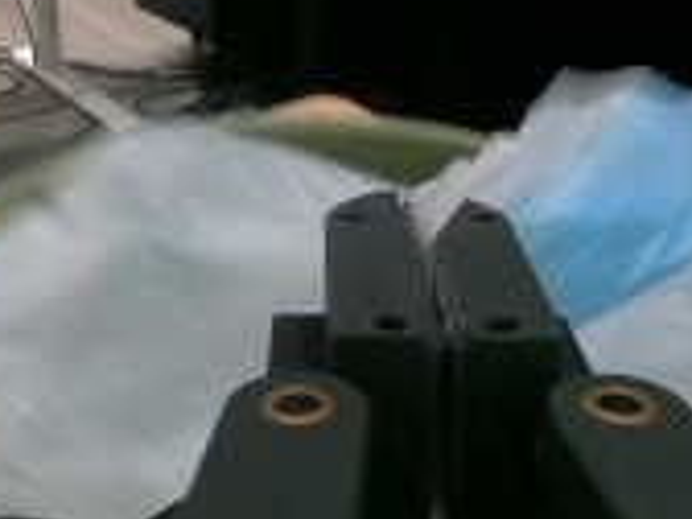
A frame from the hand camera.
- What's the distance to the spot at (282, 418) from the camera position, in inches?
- The camera is 3.0 inches from the spot at (282, 418).
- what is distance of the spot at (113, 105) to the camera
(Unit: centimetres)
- Depth: 206.1 centimetres.
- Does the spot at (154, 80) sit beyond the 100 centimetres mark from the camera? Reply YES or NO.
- YES
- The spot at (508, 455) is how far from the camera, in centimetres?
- Approximately 8.6 centimetres.
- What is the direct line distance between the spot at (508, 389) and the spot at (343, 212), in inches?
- Approximately 1.8 inches.
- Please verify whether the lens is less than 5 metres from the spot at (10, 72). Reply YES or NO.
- YES
